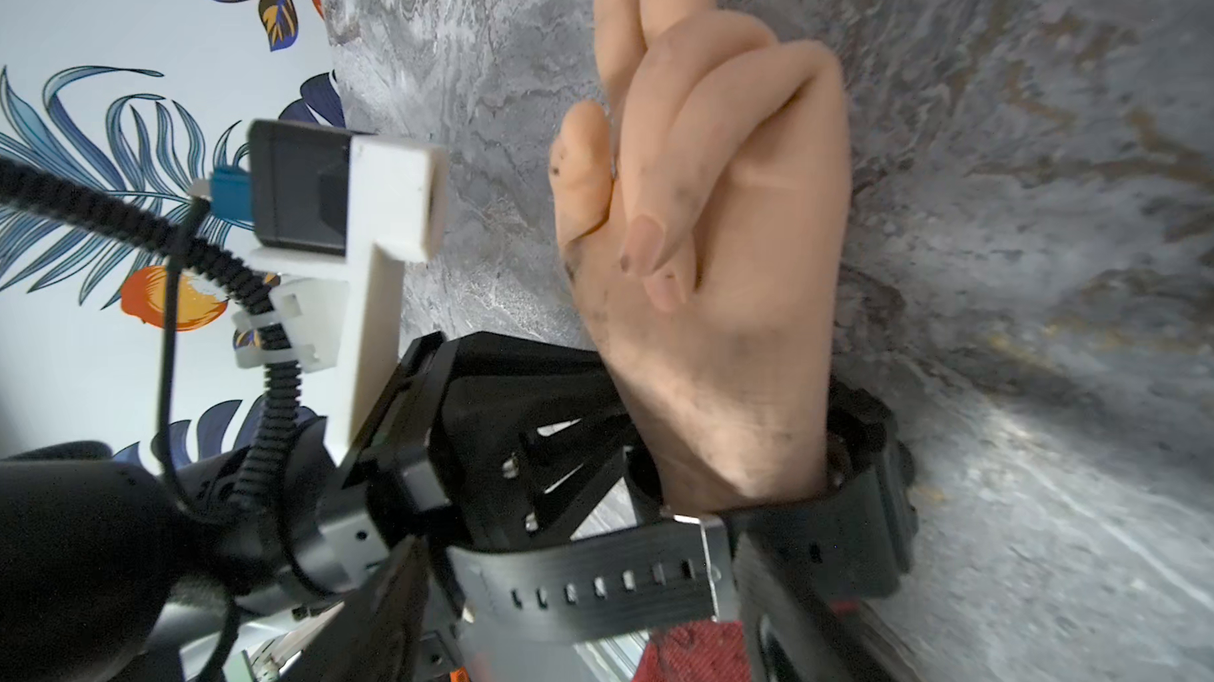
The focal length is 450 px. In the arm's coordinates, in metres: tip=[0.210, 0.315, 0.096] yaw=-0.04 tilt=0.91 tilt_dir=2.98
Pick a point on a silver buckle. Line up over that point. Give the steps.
Silver buckle: at (707, 523)
Spot straight below the gripper: (614, 546)
Error right in the image ~ 0.012 m
Error up in the image ~ 0.005 m
Image right, in the arm's axes = (cos(yaw), sin(yaw)) = (cos(-0.04), sin(-0.04)) = (0.999, -0.040)
Image up, in the arm's axes = (-sin(yaw), cos(yaw)) = (0.040, 0.999)
Move = error right * image right + error up * image up = 0.012 * (0.999, -0.040) + 0.005 * (0.040, 0.999) = (0.012, 0.005) m
Goal = tip + move = (0.210, 0.315) + (0.012, 0.005) = (0.222, 0.320) m
Distance to move = sqrt(0.012**2 + 0.005**2) = 0.013 m
Already lined up (within 0.02 m)? 0.013 < 0.02, so yes
